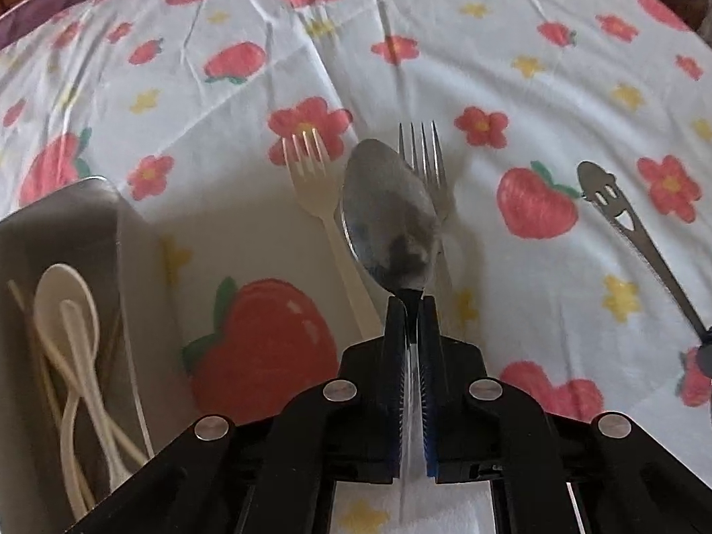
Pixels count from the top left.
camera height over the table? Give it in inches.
7.6 inches
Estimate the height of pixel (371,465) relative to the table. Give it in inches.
4.5 inches
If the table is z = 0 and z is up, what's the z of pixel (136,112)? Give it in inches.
0.0 inches
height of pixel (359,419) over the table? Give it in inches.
4.2 inches
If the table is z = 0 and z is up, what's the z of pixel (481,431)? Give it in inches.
4.3 inches
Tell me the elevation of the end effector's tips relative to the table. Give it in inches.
2.5 inches
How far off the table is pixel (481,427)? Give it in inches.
4.3 inches
